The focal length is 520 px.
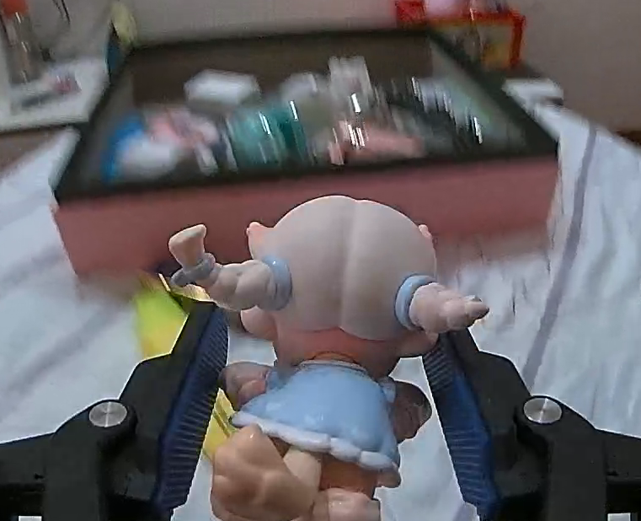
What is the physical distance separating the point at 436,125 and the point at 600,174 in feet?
0.432

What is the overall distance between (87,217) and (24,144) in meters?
1.006

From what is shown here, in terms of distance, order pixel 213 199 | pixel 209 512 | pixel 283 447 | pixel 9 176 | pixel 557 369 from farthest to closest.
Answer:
1. pixel 9 176
2. pixel 213 199
3. pixel 557 369
4. pixel 209 512
5. pixel 283 447

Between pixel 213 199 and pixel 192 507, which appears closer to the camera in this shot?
pixel 192 507

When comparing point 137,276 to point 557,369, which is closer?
point 557,369

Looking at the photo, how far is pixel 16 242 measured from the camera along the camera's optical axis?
10.93 inches

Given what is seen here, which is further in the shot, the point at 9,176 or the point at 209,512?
the point at 9,176

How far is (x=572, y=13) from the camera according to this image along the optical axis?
140.6 centimetres

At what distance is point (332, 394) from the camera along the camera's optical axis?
0.091m

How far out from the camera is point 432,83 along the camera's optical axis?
36.6 cm

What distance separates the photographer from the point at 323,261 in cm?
9.7

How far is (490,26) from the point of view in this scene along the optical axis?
3.934 ft

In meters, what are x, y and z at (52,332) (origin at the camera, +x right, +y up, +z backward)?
(-0.129, -0.039, -0.228)

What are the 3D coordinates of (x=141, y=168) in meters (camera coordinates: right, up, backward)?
(-0.095, 0.047, -0.261)

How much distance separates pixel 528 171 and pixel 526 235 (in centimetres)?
3.8

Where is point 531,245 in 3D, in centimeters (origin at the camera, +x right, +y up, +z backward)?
(11.8, 0.6, -27.5)

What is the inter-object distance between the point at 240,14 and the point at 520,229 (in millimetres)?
1239

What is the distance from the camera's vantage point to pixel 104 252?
10.18 inches

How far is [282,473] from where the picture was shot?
0.255 feet

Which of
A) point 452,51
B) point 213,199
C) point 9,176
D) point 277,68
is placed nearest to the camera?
point 213,199

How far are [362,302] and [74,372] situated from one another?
0.171 meters

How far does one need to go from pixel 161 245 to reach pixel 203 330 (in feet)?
0.553

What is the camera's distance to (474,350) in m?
0.099
